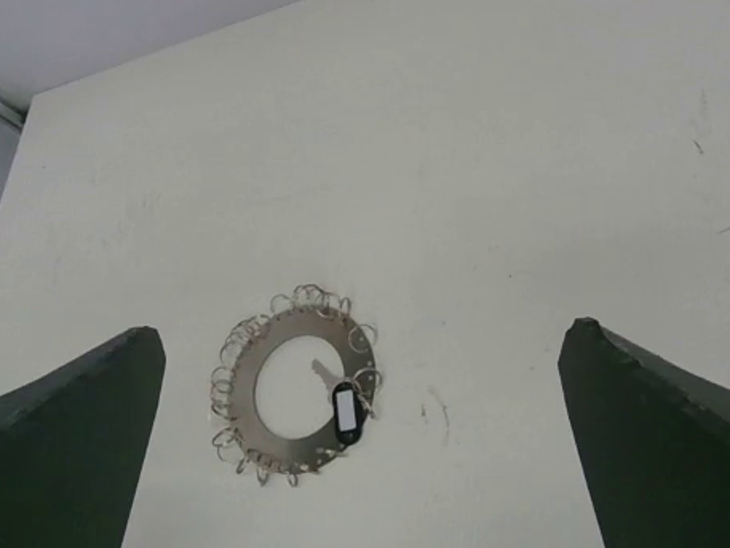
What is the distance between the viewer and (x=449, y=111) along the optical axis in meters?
0.609

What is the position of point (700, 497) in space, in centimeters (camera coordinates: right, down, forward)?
(4.3, 2.9, 8.9)

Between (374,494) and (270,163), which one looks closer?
(374,494)

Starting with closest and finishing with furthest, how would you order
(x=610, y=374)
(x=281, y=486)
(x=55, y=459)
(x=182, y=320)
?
(x=55, y=459)
(x=610, y=374)
(x=281, y=486)
(x=182, y=320)

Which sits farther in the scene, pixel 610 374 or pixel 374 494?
pixel 374 494

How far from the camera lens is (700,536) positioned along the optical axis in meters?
0.089

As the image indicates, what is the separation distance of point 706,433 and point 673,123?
0.482 metres

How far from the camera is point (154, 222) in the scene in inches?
28.52

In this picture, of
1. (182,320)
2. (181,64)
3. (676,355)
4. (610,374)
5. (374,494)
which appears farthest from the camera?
(181,64)

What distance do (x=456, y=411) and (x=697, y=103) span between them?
29.1 centimetres

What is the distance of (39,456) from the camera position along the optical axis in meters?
0.094

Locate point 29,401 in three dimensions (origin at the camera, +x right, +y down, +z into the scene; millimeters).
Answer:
(-48, 18, 99)

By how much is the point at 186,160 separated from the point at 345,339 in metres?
0.307

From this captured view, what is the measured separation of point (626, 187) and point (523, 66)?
6.09 inches

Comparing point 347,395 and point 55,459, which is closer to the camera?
point 55,459

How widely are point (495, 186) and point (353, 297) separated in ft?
0.488

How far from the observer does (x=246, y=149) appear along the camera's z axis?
2.320ft

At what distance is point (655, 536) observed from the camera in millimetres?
104

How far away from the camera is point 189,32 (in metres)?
0.821

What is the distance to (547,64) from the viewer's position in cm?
58.2

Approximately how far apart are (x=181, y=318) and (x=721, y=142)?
0.480m

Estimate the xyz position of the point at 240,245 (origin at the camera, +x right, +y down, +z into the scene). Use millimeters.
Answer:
(-119, -28, 658)

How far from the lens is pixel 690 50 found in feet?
1.729
